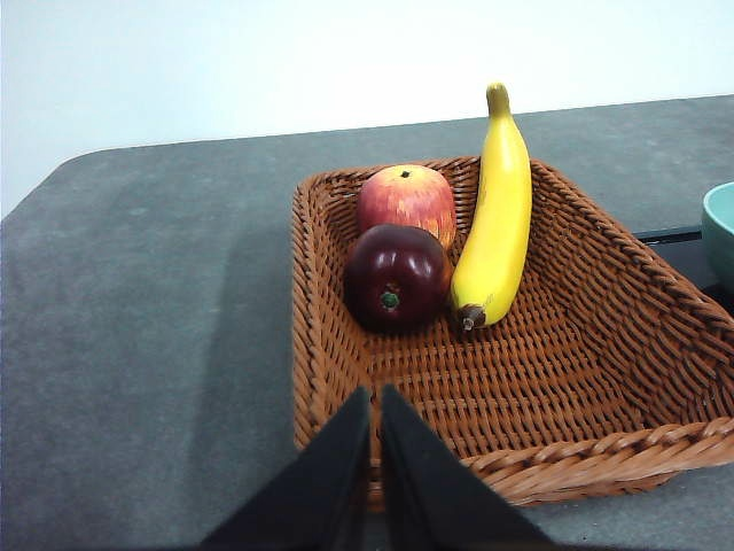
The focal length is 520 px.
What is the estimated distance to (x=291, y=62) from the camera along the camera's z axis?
2.136ft

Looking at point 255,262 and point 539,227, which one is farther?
point 255,262

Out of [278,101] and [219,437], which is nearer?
[219,437]

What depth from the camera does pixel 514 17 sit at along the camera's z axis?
665 mm

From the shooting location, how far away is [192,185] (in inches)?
22.03

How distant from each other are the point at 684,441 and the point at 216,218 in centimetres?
41.5

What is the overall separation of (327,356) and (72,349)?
0.199 m

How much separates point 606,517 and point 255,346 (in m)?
0.212

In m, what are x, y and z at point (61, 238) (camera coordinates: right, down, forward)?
(-0.280, -0.034, 0.466)

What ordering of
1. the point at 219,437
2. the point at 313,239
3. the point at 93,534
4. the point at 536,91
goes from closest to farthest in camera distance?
the point at 93,534 < the point at 219,437 < the point at 313,239 < the point at 536,91

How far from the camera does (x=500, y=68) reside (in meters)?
0.696

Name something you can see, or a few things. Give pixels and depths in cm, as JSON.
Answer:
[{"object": "banana", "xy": [496, 207], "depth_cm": 34.9}, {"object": "dark purple-brown fruit", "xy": [397, 276], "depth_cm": 28.8}, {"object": "wicker basket", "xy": [574, 346], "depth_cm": 30.1}, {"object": "red apple", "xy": [406, 200], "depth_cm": 34.0}]

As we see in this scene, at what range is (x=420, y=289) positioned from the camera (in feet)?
0.949

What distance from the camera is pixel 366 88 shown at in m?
0.682

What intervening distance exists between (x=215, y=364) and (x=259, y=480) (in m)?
0.093

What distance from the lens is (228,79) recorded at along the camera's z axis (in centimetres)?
65.0

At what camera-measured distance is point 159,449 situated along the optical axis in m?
0.264

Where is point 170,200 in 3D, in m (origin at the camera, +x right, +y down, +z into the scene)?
(-0.207, -0.077, 0.528)
